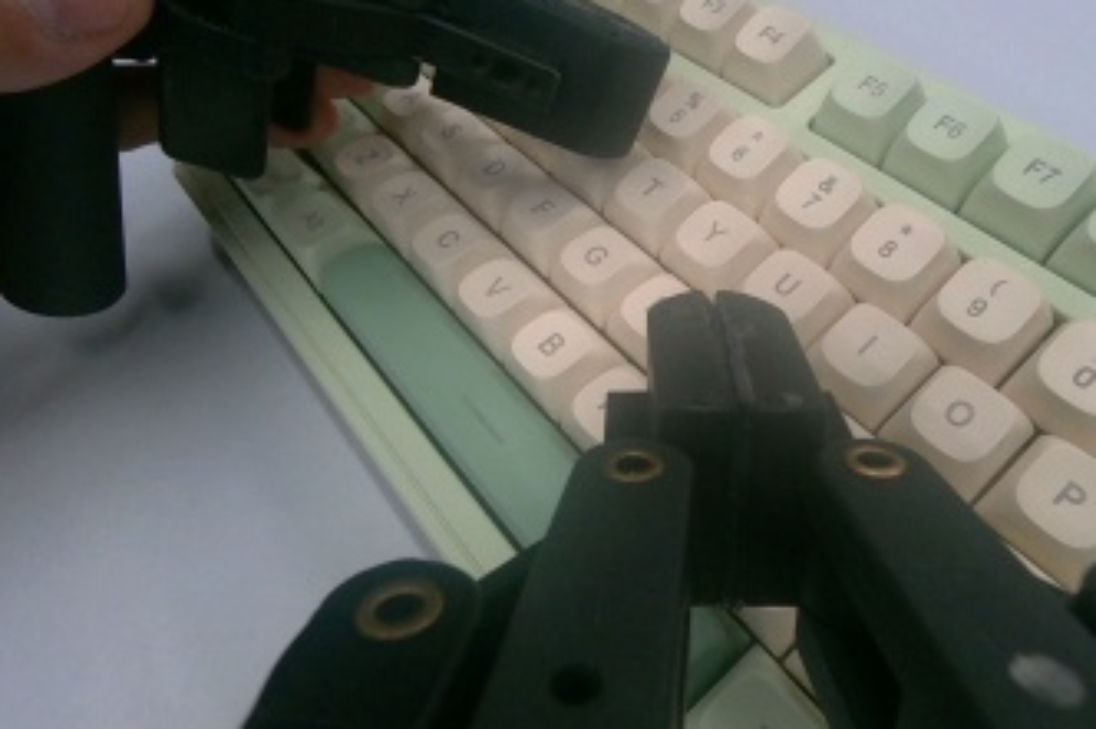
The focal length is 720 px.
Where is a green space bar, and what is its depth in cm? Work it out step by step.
Location: (440, 374)
Edge pixels: (416, 414), (491, 354)
Size in pixels = sqrt((491 - 416)^2 + (414 - 354)^2) = 96 px
True size ≈ 1.8 cm
Depth = focal length * true size / size in pixels = 720 * 1.8 / 96 = 13.5 cm
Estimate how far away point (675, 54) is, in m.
0.175
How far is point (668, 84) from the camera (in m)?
0.160
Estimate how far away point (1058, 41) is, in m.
0.203
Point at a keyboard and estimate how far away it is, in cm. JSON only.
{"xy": [1018, 196], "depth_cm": 12.7}
